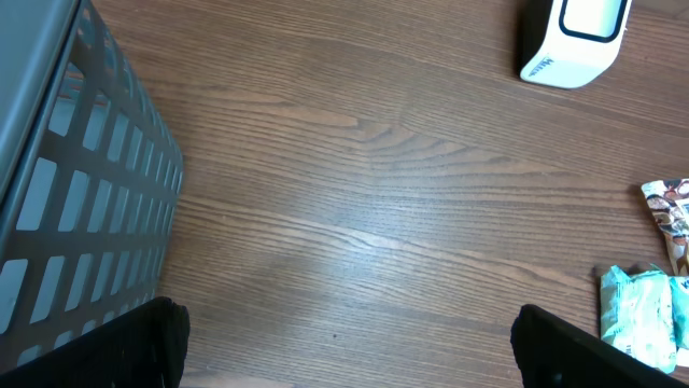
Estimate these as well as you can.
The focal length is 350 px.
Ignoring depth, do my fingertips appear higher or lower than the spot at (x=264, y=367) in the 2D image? higher
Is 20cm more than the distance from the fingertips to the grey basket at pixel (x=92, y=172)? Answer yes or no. yes
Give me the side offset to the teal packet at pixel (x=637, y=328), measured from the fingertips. right by 32.0cm
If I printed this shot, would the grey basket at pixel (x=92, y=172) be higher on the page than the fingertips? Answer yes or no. yes
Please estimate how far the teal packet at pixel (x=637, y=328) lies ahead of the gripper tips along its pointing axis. roughly 20.6cm
